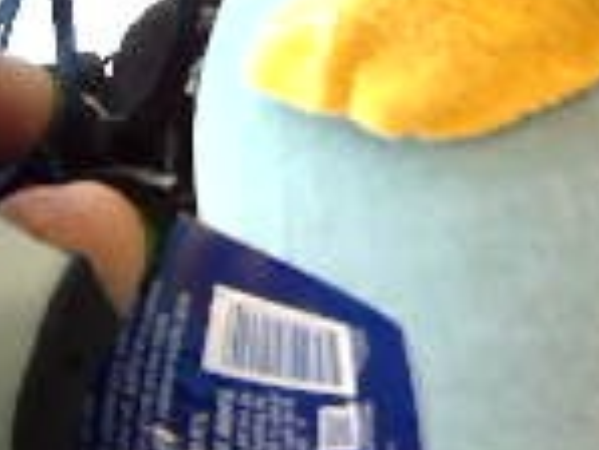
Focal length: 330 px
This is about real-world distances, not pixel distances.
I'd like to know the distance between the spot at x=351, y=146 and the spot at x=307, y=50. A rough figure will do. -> About 68 mm
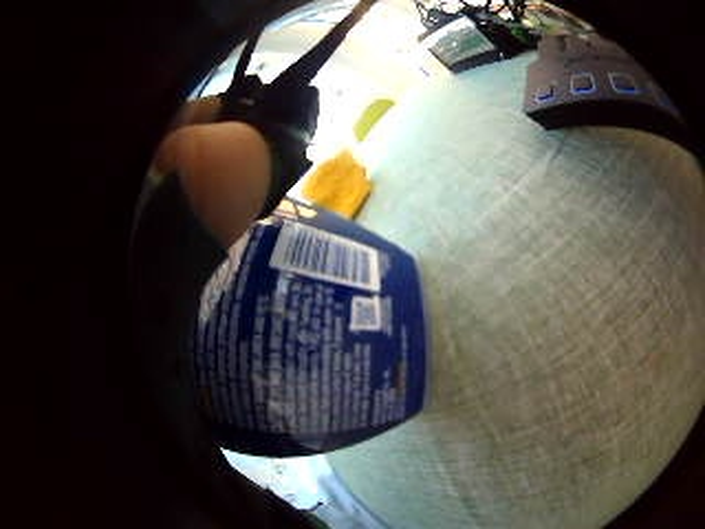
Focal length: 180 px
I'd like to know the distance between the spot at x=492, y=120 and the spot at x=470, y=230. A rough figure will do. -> About 83 mm
